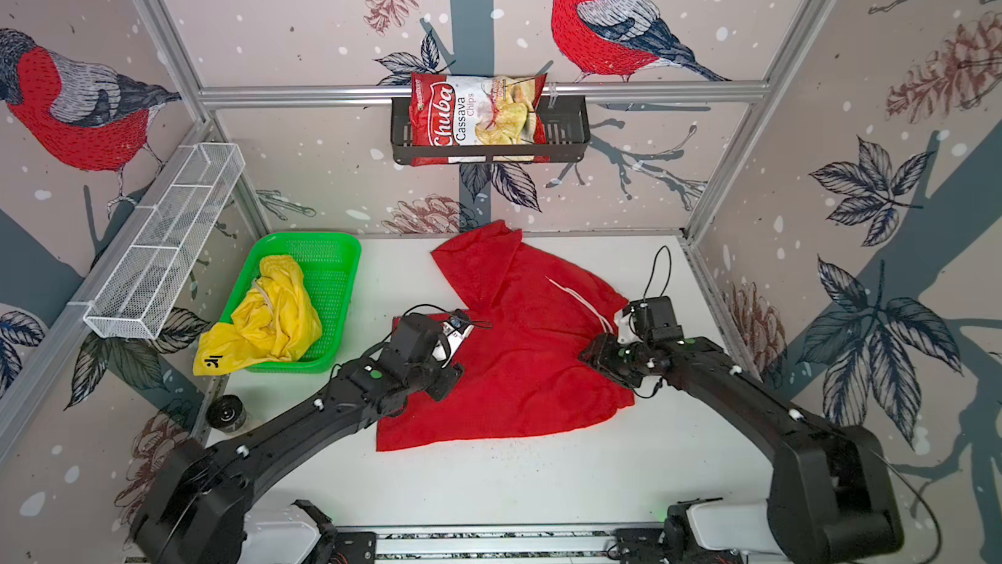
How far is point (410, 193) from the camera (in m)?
1.178
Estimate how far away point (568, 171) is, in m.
1.139
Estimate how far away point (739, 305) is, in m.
1.083
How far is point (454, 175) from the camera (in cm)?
114.1
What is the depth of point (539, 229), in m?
1.257
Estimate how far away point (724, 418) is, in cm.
56.2
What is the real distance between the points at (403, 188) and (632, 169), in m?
0.588
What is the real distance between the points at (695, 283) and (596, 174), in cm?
37.5
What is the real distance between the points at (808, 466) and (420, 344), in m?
0.448
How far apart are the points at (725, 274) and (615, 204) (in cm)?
32.7
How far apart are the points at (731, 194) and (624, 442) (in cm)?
68.1
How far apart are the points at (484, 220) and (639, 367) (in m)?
0.627
